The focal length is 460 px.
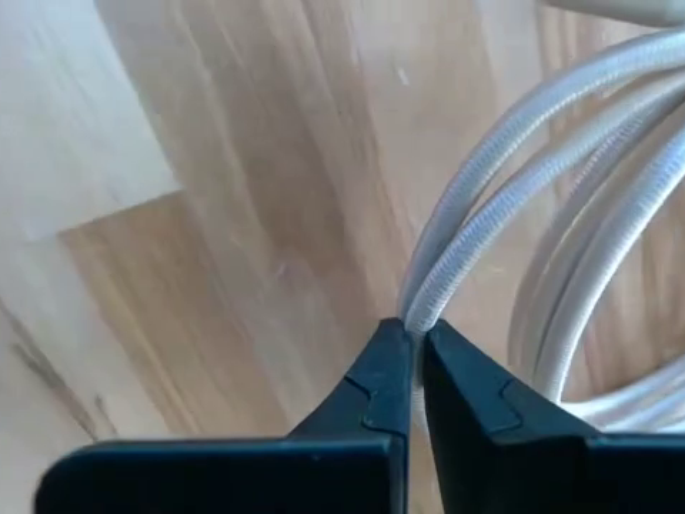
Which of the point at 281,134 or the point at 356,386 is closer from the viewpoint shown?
the point at 356,386

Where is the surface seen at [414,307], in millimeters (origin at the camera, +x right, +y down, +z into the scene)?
(15, 11, 97)

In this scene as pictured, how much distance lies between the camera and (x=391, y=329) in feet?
0.320

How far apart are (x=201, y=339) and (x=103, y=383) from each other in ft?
0.097

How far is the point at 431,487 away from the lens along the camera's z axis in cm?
16.6

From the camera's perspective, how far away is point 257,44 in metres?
0.117

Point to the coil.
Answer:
(648, 213)

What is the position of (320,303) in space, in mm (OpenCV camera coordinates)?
(-6, 14, 139)

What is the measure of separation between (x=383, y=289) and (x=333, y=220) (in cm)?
2.7

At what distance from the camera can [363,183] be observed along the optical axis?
13.1 cm

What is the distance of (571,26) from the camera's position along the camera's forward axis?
12.9 cm

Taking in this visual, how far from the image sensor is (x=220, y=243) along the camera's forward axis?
0.129 meters

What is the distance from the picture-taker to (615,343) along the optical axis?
162mm

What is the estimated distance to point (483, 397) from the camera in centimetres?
6.6

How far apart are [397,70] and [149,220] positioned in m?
0.077

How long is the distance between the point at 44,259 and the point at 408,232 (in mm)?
97

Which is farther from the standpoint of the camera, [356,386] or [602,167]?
[602,167]

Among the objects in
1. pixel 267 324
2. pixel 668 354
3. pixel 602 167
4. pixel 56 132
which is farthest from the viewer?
pixel 668 354
